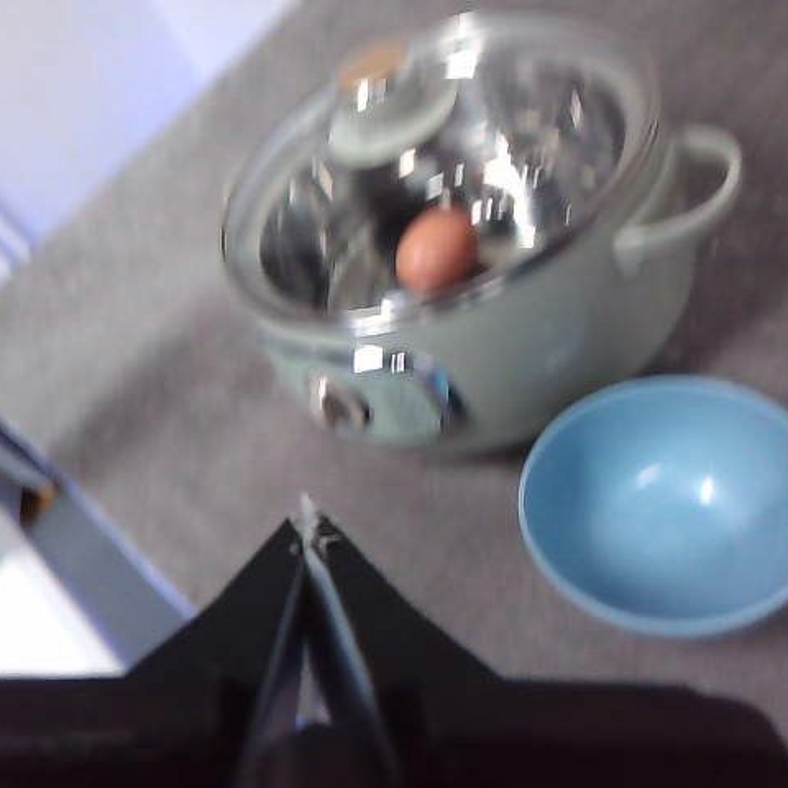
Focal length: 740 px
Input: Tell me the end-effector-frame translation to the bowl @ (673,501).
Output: It's 0.175 m to the right, 0.105 m down and 0.196 m forward in the gripper's frame.
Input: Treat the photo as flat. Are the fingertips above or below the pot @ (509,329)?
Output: In the photo, the fingertips are below the pot @ (509,329).
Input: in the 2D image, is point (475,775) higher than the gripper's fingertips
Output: No.
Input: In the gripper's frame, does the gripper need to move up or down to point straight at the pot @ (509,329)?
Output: For pointing at the pot @ (509,329), the required vertical shift in the gripper frame is down.
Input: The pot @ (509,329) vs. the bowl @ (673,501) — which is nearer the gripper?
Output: It would be the pot.
